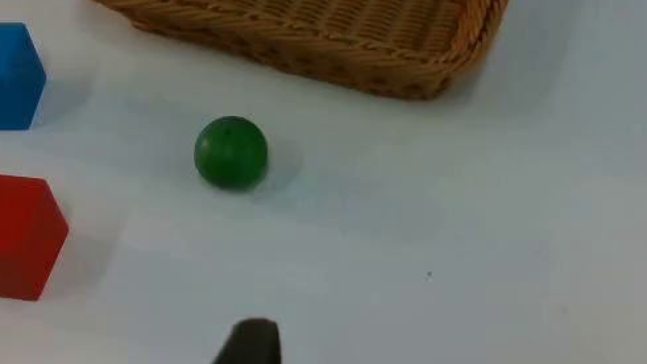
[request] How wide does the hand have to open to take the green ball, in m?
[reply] 0.042
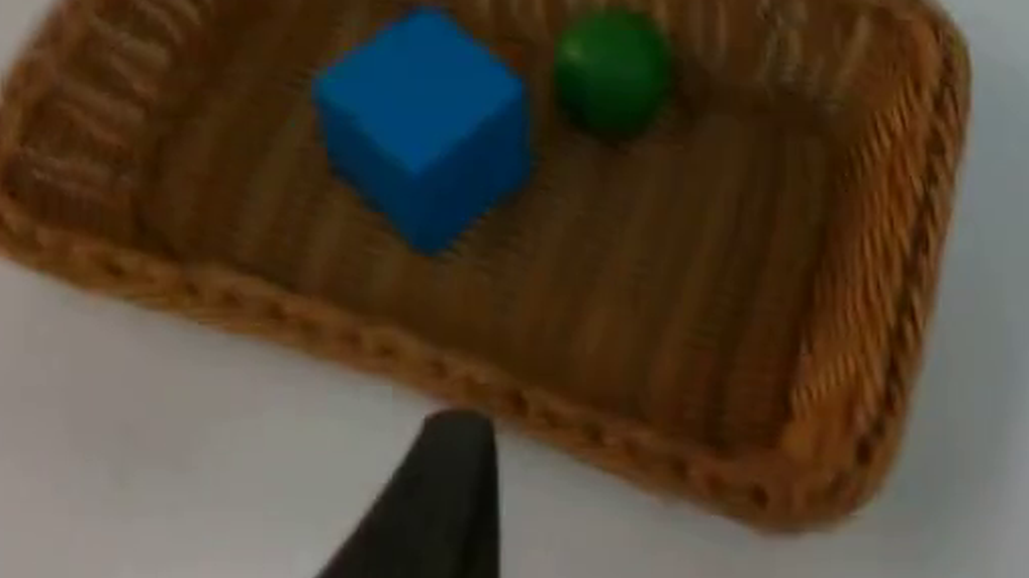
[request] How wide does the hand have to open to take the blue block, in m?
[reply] 0.073
